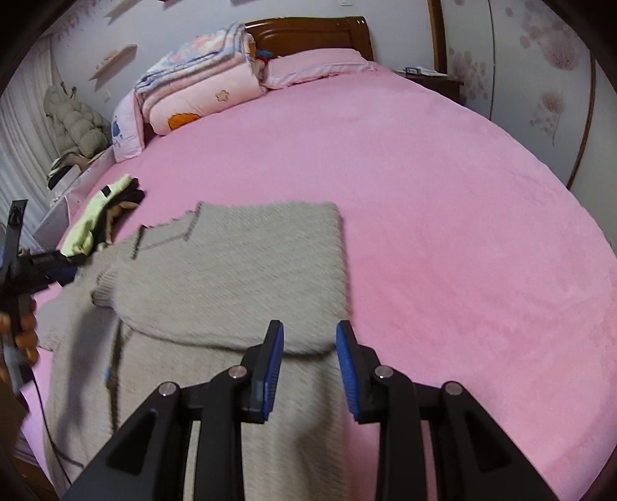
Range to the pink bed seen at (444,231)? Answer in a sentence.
The pink bed seen at (444,231) lies at roughly 9.2 inches from the camera.

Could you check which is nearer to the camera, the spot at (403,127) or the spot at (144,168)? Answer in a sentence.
Between the spot at (403,127) and the spot at (144,168), the one that comes first in depth is the spot at (403,127).

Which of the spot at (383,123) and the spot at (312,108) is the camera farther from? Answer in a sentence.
In this photo, of the spot at (383,123) and the spot at (312,108), the more distant one is the spot at (312,108).

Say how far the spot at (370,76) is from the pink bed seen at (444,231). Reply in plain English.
Straight-line distance, the spot at (370,76) to the pink bed seen at (444,231): 43.1 inches.

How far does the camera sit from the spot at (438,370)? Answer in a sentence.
The spot at (438,370) lies at roughly 5.8 inches from the camera.

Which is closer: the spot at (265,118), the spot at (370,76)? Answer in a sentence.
Looking at the spot at (265,118) and the spot at (370,76), what sits nearer the lens is the spot at (265,118).

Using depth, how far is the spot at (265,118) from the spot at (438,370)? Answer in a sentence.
The straight-line distance between the spot at (265,118) and the spot at (438,370) is 30.4 inches.

